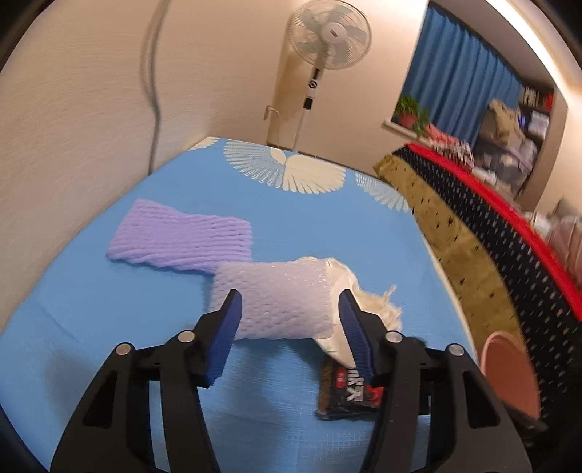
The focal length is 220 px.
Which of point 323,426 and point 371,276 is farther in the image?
point 371,276

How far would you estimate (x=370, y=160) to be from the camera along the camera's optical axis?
1498 mm

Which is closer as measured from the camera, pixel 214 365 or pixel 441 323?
pixel 214 365

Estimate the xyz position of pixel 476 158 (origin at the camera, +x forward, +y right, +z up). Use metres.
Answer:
(1.750, 2.066, 0.889)

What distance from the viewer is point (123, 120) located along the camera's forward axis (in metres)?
0.19

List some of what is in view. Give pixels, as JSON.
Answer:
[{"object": "blue tablecloth", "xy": [91, 309]}, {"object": "white foam net sleeve", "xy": [280, 298]}, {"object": "purple foam net", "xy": [182, 240]}, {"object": "standing fan", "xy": [327, 36]}]

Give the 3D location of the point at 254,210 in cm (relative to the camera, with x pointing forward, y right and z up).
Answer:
(29.3, -4.9, 3.6)

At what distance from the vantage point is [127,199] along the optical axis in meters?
0.23

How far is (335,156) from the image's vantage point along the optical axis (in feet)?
4.88

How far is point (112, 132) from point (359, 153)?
1540mm

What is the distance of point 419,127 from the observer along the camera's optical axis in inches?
59.12

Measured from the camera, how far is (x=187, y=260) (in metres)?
0.18

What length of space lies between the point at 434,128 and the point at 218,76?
6.627ft

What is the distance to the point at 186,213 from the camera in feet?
0.81

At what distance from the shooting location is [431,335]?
0.19 meters

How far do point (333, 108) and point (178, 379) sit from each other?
1.55 m

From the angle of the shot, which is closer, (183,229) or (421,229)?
(183,229)

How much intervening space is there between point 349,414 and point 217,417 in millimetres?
89
